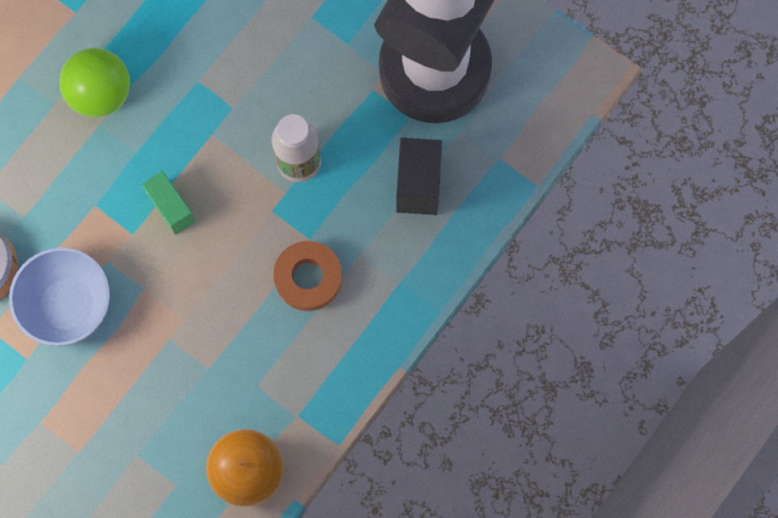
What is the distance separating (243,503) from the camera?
1548mm

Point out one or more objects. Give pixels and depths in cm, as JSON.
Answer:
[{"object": "bowl", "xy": [59, 297], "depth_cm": 163.9}, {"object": "bottle", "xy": [296, 148], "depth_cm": 158.5}]

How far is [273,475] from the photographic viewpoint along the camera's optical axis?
60.82 inches

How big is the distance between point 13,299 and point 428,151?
437 mm

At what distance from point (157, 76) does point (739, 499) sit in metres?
0.831

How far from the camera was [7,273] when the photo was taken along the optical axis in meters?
1.616

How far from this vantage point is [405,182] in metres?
1.602

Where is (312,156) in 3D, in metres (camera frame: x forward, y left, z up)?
(1.611, 0.076, 0.102)

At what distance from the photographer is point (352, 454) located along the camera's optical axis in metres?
2.553

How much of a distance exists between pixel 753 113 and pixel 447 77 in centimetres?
119.4

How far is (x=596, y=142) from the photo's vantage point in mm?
2673

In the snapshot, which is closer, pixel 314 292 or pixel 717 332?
pixel 314 292

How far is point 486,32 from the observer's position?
170.9 cm

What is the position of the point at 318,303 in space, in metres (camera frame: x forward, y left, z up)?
(1.621, 0.070, -0.045)

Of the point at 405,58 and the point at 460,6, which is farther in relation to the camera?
the point at 405,58

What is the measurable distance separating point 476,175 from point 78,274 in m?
0.419

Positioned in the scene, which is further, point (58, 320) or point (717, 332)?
point (717, 332)

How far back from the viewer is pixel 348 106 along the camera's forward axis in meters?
1.690
